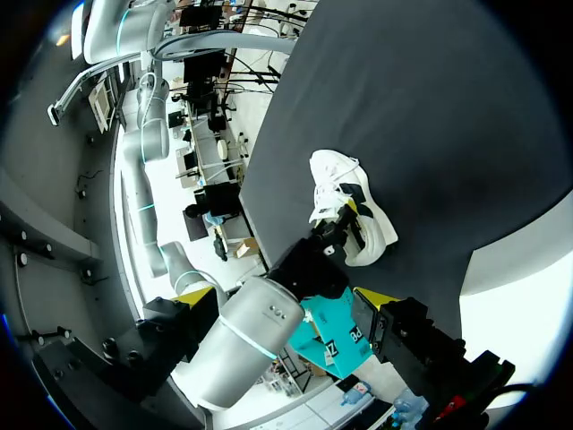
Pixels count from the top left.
Quick check: how far is the sneaker @ <333, 175> from the surface at <358, 263>?
Answer: 19.3cm.
I'd like the distance from the camera to the sneaker @ <333, 175>.
Answer: 39.1cm.
Which would the camera see as farther away: the surface at <358, 263> or the surface at <240, 222>?
Answer: The surface at <240, 222>.
